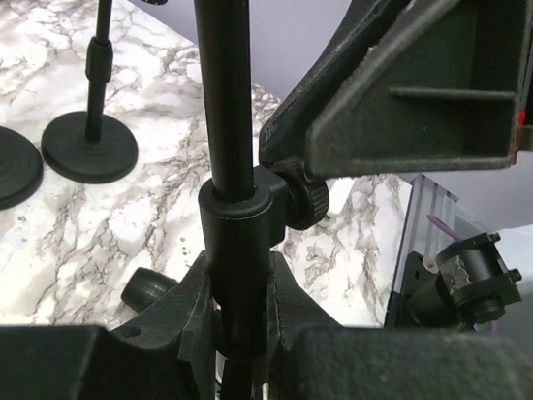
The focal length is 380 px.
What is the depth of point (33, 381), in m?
0.032
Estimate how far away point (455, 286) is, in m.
0.428
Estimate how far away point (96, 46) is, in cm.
35.9
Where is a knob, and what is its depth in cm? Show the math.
Location: (147, 285)
Edge pixels: (128, 305), (160, 273)
Apparent size = √((160 − 128)² + (305 − 273)²) = 45 px
Physical size ≈ 4.0 cm
Depth = focal length × physical size ÷ apparent size = 380 × 4.0 ÷ 45 = 33.8 cm
